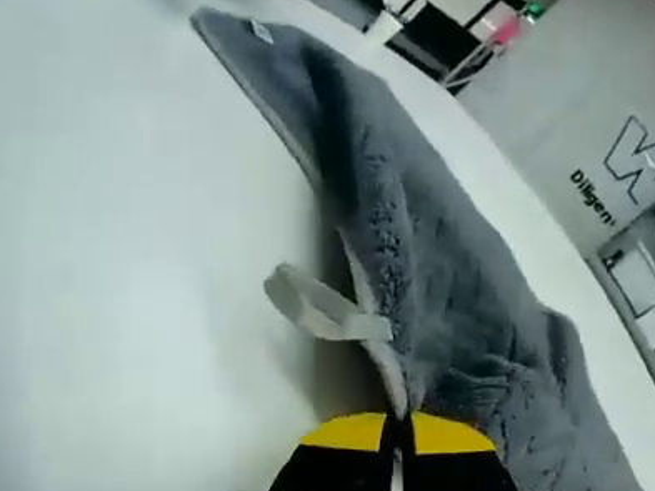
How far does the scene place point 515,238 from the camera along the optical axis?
0.403 m

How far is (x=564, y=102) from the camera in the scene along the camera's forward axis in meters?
2.080

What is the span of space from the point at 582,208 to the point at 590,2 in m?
1.767

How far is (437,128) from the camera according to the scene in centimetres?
52.2

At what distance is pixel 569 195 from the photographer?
2165mm

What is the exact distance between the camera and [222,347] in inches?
4.34

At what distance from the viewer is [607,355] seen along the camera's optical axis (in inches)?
15.50

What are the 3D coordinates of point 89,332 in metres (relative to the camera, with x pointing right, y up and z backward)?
(-0.072, -0.024, -0.085)

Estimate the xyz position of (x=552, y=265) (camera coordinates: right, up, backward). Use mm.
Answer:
(343, -30, -463)

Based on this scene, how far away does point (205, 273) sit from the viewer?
0.410ft

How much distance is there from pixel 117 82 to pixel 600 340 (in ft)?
2.097

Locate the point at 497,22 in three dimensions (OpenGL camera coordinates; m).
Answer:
(1.726, 2.472, -2.944)

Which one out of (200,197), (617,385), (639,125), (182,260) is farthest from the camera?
(639,125)

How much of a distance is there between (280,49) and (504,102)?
2.708 m

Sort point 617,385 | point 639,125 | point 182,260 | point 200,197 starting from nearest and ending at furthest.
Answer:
1. point 182,260
2. point 200,197
3. point 617,385
4. point 639,125

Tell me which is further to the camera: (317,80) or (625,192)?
(625,192)

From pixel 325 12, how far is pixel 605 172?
2.353 m

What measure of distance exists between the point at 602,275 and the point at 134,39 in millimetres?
2240

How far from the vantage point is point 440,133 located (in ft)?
1.667

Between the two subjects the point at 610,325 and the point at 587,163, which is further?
the point at 587,163

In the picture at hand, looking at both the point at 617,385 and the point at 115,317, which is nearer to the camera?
the point at 115,317

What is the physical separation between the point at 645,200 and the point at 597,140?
0.586 m

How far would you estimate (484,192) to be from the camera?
44.8 cm
